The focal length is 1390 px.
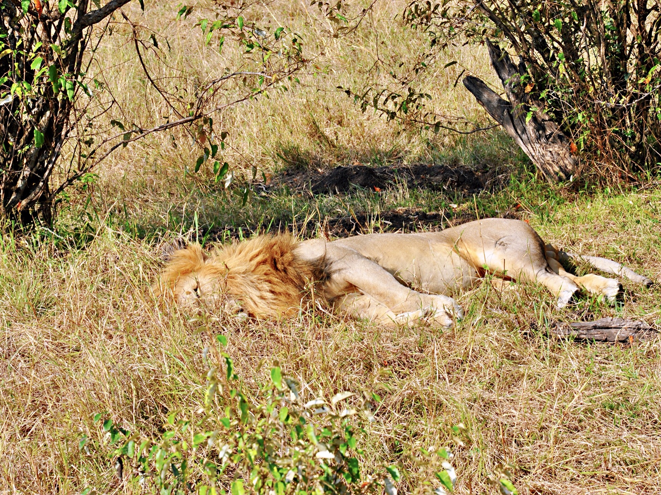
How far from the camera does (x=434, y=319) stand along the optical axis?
791 centimetres

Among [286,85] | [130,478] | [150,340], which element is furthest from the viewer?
[286,85]

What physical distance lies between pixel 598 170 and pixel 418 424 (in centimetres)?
595

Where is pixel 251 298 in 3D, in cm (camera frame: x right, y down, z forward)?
(-47, 30, 817)

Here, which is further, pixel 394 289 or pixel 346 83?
pixel 346 83

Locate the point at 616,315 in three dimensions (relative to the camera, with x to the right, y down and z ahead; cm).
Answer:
(165, 39, 799)

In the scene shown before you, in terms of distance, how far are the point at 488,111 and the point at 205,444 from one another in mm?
7534

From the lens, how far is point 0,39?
916 centimetres

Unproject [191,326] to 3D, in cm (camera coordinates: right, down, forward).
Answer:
(-77, 44, 775)

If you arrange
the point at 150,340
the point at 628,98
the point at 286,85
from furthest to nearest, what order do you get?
the point at 286,85, the point at 628,98, the point at 150,340

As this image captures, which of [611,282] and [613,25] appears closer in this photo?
[611,282]

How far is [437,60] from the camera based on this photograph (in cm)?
1832

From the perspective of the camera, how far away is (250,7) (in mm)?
22247

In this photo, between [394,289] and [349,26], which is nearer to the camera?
[394,289]

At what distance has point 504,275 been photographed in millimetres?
9248

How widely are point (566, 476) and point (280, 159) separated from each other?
1035cm

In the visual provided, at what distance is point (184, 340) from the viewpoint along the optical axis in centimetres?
728

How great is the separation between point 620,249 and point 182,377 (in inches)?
160

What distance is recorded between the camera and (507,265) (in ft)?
30.1

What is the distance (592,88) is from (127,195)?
16.2ft

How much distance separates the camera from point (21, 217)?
33.3 feet

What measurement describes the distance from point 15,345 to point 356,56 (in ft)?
38.9

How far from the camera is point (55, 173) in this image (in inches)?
543
